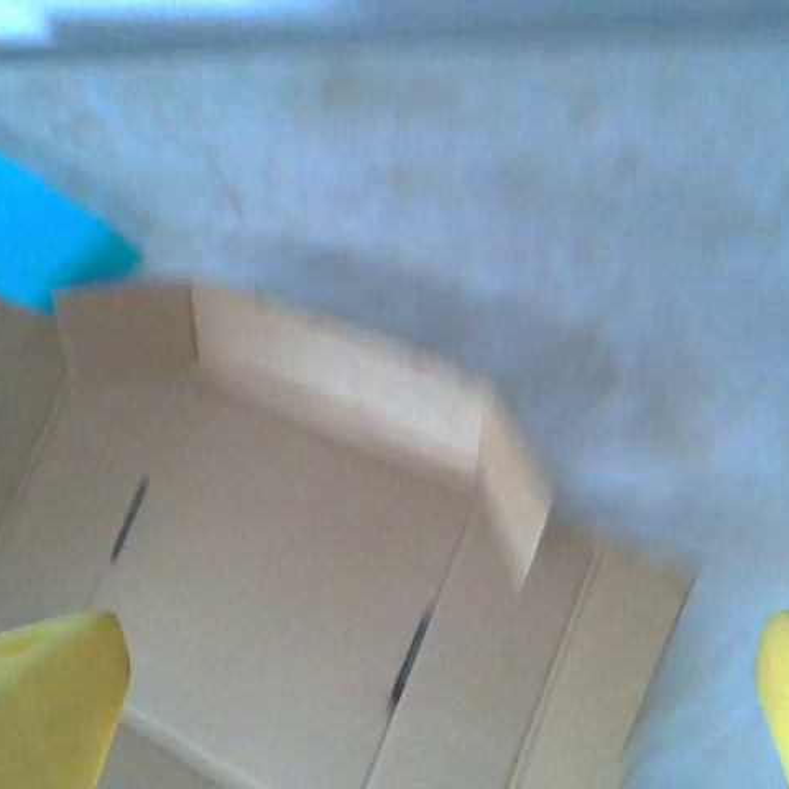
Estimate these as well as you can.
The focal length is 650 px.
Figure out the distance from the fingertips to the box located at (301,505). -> It's 21.4 centimeters.
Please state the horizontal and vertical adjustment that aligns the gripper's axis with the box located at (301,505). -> It's 6.3 centimeters to the left and 10.0 centimeters down in the gripper's frame.
